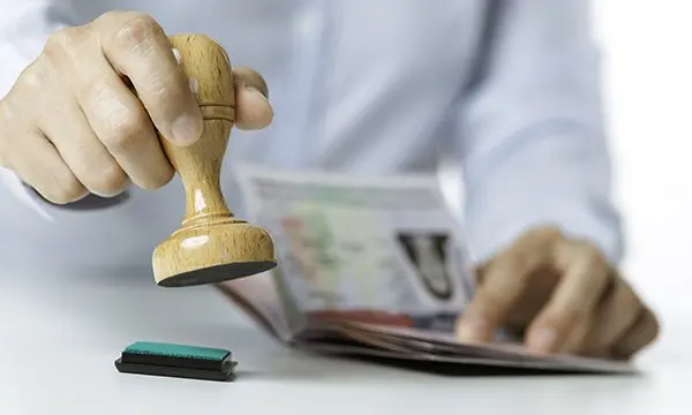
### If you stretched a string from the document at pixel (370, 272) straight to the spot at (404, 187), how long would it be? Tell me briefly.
Approximately 0.067 m.

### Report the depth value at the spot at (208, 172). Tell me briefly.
Roughly 0.449 m from the viewpoint.

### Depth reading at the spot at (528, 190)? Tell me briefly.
0.736 m.

